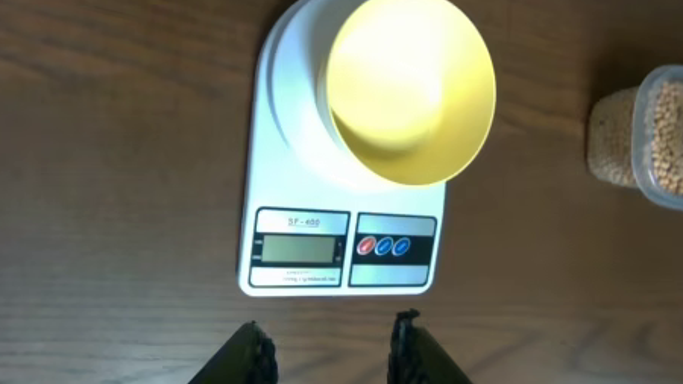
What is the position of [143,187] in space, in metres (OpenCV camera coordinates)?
(-0.128, -0.003, 0.316)

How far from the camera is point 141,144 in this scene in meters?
0.314

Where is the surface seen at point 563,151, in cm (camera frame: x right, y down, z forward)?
(20.7, -3.8, 45.8)

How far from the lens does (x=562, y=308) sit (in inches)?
18.33

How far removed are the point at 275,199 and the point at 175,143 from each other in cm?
7.5

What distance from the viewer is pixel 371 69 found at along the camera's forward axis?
327 millimetres

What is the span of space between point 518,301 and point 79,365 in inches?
13.78

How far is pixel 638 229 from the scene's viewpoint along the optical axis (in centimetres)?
50.4

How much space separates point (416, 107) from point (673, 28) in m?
0.361

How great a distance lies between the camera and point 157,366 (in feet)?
1.064

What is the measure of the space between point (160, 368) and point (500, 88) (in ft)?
1.130

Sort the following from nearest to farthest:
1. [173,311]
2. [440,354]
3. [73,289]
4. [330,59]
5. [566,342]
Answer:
[440,354] → [330,59] → [73,289] → [173,311] → [566,342]

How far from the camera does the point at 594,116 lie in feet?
1.510

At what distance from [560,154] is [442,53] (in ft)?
0.651

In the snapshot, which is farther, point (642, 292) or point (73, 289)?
point (642, 292)

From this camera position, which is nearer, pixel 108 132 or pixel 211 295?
pixel 108 132

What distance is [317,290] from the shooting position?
35.1 cm

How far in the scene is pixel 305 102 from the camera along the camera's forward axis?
31.7cm

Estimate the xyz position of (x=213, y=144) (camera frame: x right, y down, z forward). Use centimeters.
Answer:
(-8.7, -3.2, 33.2)

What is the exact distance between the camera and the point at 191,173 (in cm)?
32.7

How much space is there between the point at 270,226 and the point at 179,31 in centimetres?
14.2

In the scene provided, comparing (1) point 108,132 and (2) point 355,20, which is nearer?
(2) point 355,20

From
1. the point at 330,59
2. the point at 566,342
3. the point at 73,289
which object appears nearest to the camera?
the point at 330,59
